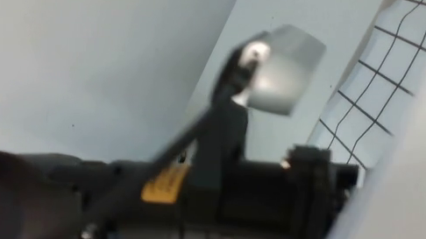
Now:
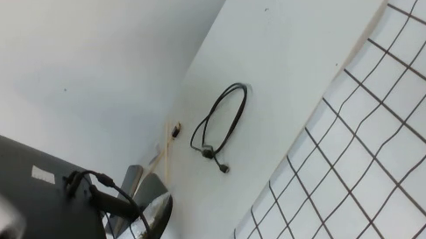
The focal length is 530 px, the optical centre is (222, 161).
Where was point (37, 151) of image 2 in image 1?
hidden
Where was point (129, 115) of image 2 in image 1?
[136, 145]
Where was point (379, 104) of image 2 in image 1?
[372, 123]
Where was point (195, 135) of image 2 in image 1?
hidden
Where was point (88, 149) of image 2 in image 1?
hidden
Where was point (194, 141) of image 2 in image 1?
hidden
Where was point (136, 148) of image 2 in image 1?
hidden
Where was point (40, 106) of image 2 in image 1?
[49, 142]
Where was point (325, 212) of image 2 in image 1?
hidden
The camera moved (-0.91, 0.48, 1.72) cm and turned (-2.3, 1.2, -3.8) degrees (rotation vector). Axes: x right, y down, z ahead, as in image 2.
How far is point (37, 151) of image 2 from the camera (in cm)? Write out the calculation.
Match in image 1: hidden, so can't triangulate
Depth by eye ≈ 99.8 cm
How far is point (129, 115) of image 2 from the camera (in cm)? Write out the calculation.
Match in image 1: (136, 145)
Lens distortion: small
Corrected for the turn = (136, 145) rotated by (2.3, -1.2, 3.8) degrees = (126, 118)
Parallax in x = 126 − 129 = -3 px, too small to triangulate
Depth by eye ≈ 141.7 cm
